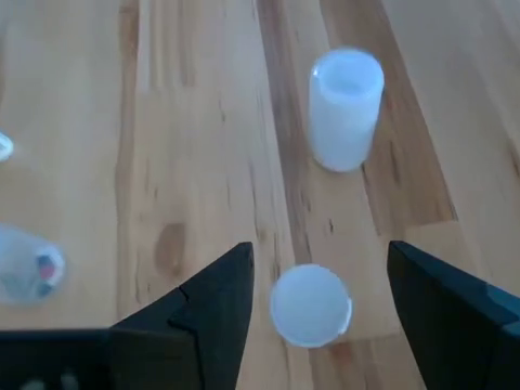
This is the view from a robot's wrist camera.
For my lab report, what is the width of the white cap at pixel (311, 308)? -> That'd be about 26 mm.
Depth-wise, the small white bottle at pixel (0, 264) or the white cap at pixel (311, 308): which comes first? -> The white cap is the nearer one.
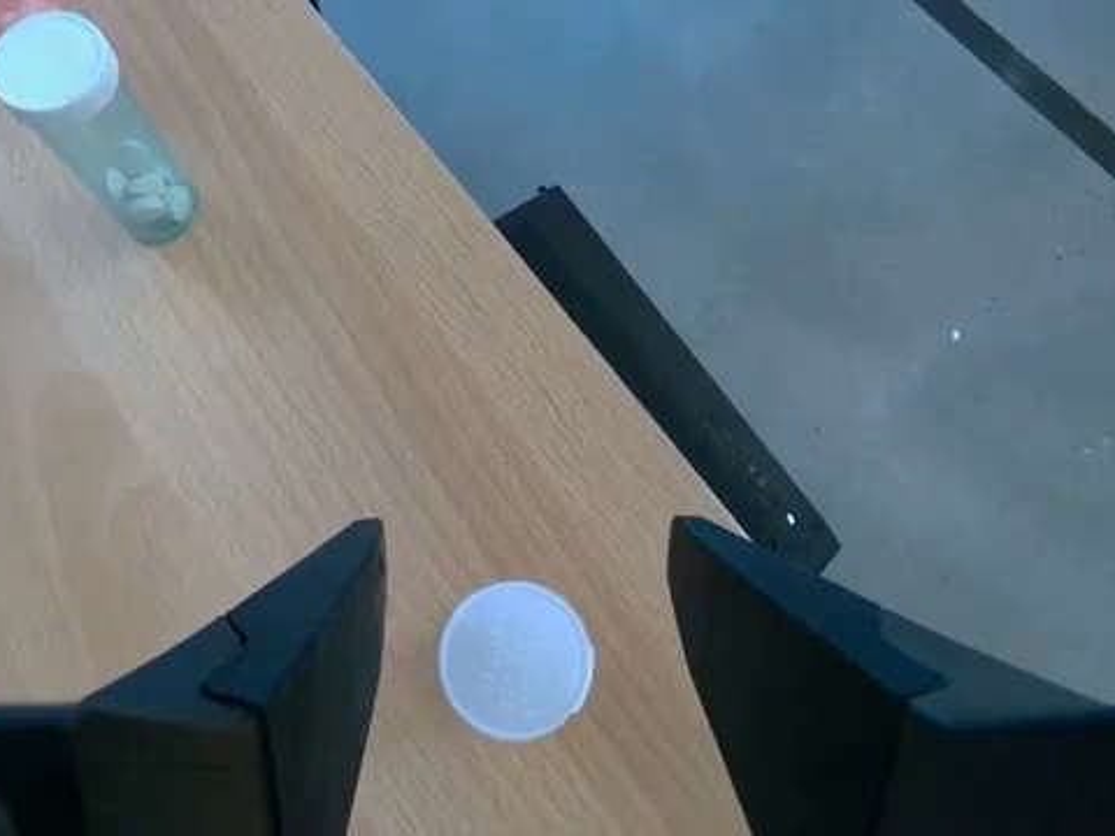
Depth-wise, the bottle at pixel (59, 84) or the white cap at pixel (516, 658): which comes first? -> The white cap is the nearer one.
